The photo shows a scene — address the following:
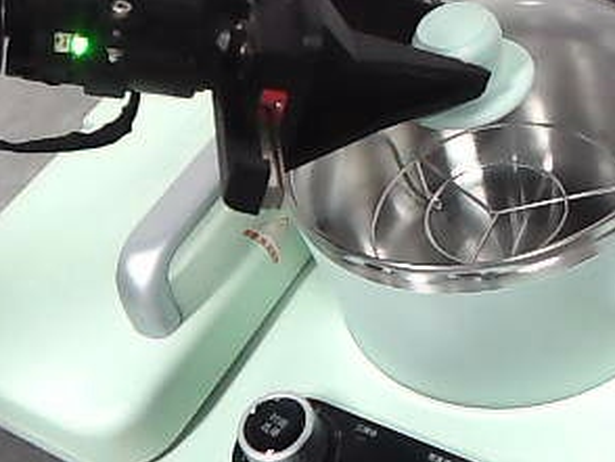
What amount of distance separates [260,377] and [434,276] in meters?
0.128

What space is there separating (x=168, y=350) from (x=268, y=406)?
0.175 feet

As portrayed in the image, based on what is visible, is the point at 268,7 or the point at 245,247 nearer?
the point at 268,7

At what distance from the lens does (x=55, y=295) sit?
451 mm

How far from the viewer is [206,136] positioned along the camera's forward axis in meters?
0.501

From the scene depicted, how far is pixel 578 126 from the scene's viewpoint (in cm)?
38.7

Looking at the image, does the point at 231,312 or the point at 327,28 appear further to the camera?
the point at 231,312

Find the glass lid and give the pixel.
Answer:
[590, 55]

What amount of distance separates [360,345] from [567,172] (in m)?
0.114

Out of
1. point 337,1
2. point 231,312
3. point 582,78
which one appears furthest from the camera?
point 231,312

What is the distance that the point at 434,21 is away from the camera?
0.342 meters

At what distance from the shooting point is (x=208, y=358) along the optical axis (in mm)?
413

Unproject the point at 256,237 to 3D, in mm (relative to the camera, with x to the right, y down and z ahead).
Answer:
(-24, 3, 436)

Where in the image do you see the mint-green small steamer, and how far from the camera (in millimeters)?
(507, 329), 337 millimeters

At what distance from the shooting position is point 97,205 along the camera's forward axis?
491mm

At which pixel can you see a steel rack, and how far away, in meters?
[486, 210], 0.400 meters

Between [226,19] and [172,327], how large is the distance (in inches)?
6.07

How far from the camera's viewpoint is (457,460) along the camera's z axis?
14.31 inches

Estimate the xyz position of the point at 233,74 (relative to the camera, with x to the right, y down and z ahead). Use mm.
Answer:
(-25, -52, 314)

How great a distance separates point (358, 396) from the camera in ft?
1.311
